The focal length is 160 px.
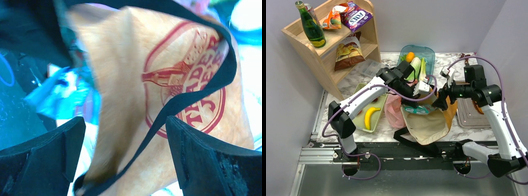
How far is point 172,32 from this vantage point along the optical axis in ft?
0.578

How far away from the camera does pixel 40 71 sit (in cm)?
46.5

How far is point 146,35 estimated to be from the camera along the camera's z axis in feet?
0.557

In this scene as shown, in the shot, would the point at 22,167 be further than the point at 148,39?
No

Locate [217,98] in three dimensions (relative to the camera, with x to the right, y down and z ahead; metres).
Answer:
(0.128, -0.001, 0.240)

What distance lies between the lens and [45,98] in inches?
6.85

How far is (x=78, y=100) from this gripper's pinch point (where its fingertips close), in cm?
7.3

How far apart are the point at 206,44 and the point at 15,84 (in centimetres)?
53.6

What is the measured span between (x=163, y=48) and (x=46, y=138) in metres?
0.145

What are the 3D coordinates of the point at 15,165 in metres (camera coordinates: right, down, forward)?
(-0.045, 0.026, 0.062)

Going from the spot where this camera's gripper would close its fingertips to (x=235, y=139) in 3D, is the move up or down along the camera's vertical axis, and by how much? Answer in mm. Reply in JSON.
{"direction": "down", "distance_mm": 43}

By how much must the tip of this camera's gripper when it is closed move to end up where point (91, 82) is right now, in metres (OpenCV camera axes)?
(-0.043, -0.039, 0.045)

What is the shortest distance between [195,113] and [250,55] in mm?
223

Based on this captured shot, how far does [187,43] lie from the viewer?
18.4cm

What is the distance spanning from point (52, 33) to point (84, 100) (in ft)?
0.260

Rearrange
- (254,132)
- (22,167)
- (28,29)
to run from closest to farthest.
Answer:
(22,167) < (28,29) < (254,132)

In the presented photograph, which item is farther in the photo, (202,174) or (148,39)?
(148,39)

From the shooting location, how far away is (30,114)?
47.5 centimetres

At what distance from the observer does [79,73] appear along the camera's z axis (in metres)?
0.191

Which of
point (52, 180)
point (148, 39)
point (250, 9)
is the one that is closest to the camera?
point (52, 180)

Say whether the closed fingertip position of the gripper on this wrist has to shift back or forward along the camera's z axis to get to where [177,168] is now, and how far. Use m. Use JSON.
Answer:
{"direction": "back", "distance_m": 0.031}

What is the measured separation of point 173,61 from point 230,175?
0.497ft

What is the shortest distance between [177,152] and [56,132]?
0.281 feet

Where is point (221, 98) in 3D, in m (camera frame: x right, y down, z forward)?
(0.135, -0.001, 0.241)

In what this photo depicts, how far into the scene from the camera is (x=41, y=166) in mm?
78

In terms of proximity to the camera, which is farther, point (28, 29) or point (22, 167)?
point (28, 29)

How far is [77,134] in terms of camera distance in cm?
12.7
